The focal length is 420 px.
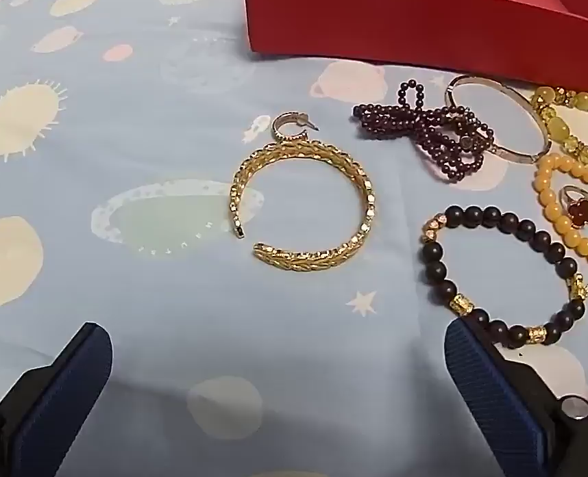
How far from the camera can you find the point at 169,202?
0.560ft

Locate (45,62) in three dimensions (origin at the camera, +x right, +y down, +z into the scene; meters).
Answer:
(-0.167, -0.115, 0.229)

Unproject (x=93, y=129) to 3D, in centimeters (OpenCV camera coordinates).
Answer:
(-10.3, -5.4, 19.3)

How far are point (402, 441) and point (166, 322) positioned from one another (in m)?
0.09

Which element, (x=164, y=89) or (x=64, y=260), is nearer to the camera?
(x=64, y=260)

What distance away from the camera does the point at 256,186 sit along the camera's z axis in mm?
174

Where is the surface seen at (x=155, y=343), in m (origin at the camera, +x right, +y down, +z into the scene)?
(-0.048, 0.038, 0.140)

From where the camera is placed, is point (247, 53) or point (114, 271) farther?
point (247, 53)

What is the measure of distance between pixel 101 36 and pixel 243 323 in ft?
0.73

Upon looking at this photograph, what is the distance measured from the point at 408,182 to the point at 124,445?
14.7 cm

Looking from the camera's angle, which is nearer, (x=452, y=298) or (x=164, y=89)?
(x=452, y=298)

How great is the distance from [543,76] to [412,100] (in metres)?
0.09

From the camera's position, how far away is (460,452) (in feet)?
0.38

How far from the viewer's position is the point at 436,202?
165 mm

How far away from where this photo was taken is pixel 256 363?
0.446 ft

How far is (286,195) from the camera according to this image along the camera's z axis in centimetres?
17.1

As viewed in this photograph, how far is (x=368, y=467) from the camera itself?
117 millimetres

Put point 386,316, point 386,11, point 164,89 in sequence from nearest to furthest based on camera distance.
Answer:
point 386,316, point 386,11, point 164,89

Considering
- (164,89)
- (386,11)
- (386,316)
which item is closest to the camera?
(386,316)

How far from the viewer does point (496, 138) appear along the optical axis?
7.22 inches

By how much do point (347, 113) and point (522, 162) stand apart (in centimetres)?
8.8

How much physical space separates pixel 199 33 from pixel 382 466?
0.800 feet

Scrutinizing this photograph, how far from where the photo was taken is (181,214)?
0.17 meters
